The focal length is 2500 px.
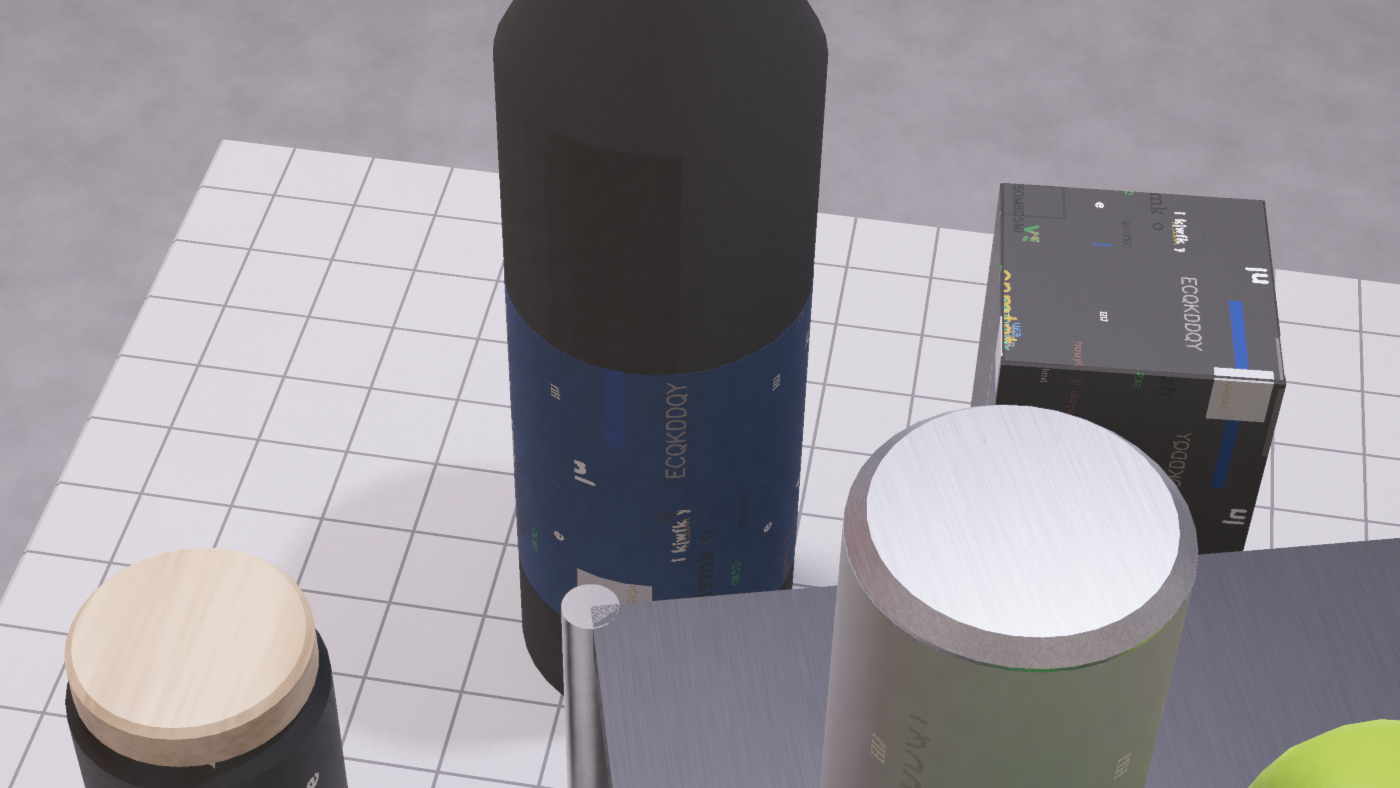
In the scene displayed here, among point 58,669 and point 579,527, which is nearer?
point 579,527

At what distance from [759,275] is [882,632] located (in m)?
0.223

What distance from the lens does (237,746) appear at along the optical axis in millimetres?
617

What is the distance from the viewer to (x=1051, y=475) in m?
0.471

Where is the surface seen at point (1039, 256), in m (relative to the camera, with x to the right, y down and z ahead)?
(0.087, -0.035, 0.642)

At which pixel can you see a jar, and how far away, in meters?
[201, 678], 0.619 meters

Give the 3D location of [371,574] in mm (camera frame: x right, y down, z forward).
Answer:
(-109, 60, 831)

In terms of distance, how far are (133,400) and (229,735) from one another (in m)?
0.298

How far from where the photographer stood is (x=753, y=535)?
74.1 centimetres

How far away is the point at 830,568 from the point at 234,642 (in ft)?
0.863

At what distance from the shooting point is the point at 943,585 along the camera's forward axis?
0.451m

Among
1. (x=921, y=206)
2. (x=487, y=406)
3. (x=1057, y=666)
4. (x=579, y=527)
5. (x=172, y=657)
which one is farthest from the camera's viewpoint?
(x=921, y=206)

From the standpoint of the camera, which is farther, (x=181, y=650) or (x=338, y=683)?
(x=338, y=683)

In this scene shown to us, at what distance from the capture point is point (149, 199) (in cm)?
196.2

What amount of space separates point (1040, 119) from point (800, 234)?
1.414 meters

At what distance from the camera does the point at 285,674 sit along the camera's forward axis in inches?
24.44

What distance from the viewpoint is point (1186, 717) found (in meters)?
0.584

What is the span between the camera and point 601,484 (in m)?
0.714
